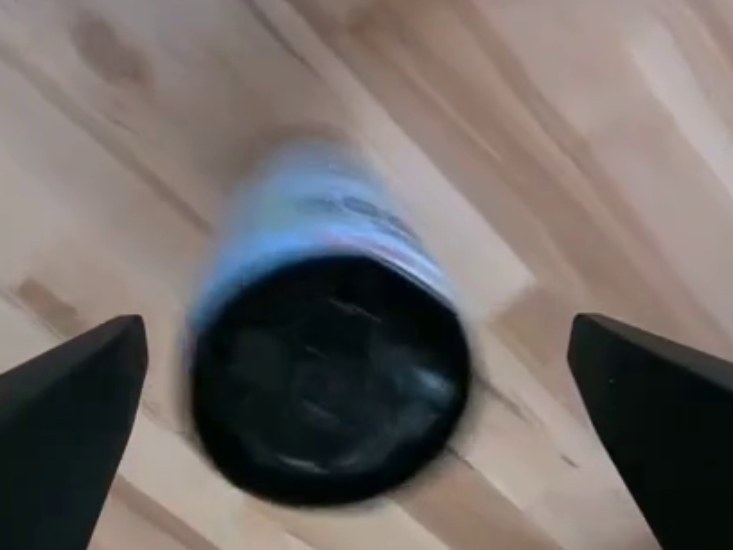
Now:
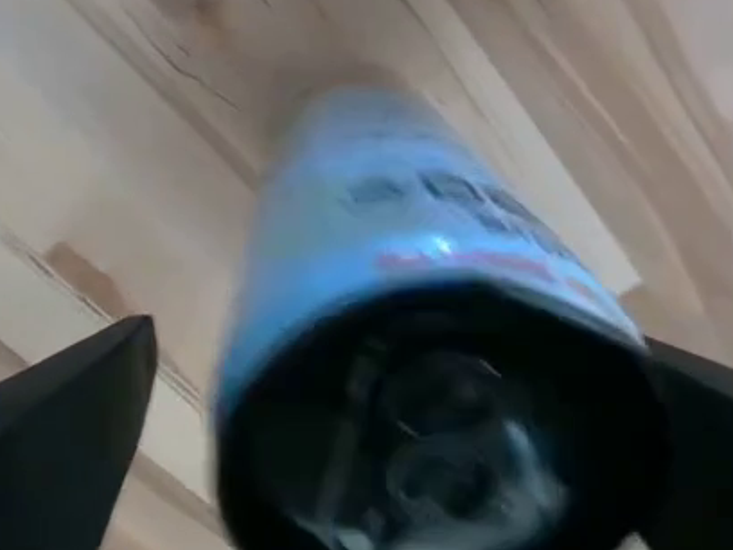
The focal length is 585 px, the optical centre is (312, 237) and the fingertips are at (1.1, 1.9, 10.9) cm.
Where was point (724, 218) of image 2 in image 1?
[596, 218]
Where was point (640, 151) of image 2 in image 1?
[514, 168]
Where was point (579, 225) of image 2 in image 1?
[473, 235]
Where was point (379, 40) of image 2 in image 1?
[284, 90]
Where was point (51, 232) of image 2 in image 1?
[20, 271]
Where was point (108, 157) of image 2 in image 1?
[66, 203]
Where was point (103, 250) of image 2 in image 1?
[67, 285]
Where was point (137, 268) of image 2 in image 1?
[98, 299]
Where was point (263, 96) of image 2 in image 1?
[192, 142]
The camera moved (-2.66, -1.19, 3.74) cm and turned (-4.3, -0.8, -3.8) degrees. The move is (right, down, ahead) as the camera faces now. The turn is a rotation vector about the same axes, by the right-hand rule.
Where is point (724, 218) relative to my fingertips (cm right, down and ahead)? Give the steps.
In image 1: (596, 218)
Lens distortion: small
Corrected for the turn = (596, 218) rotated by (4.3, 0.8, 3.8) degrees = (609, 193)
Shift in x = 609 - 724 = -115 px
Pixels from centre = 609 - 312 = 297 px
Depth = (focal length * move right - pixels from centre * move ahead) / shift = (585 * (-2.66) - 297 * 3.74) / (-115) = (-1556.1 - 1110.78) / (-115) = -2666.88 / (-115) = 23.2 cm
Right of the camera ≈ 16.6 cm
Down from the camera ≈ -0.8 cm
From the fingertips = (right, down, depth) - fingertips = (16.6, -0.8, 23.2) - (1.1, 1.9, 10.9) = (15.5, -2.7, 12.3) cm
Between the fingers? no
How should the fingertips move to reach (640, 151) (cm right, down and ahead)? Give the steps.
In image 1: (514, 168)
Lens distortion: small
Corrected for the turn = (514, 168) rotated by (4.3, 0.8, 3.8) degrees = (531, 137)
Shift in x = 531 - 640 = -109 px
Pixels from centre = 531 - 312 = 219 px
Depth = (focal length * move right - pixels from centre * move ahead) / shift = (585 * (-2.66) - 219 * 3.74) / (-109) = (-1556.1 - 819.06) / (-109) = -2375.16 / (-109) = 21.8 cm
Right of the camera = (x - centre x) * depth / focal length = (640 - 312) * 21.8 / 585 = 12.2 cm
Down from the camera = (y - centre y) * depth / focal length = (151 - 237) * 21.8 / 585 = -3.2 cm
From the fingertips = (right, down, depth) - fingertips = (12.2, -3.2, 21.8) - (1.1, 1.9, 10.9) = (11.1, -5.1, 10.9) cm
Between the fingers? no
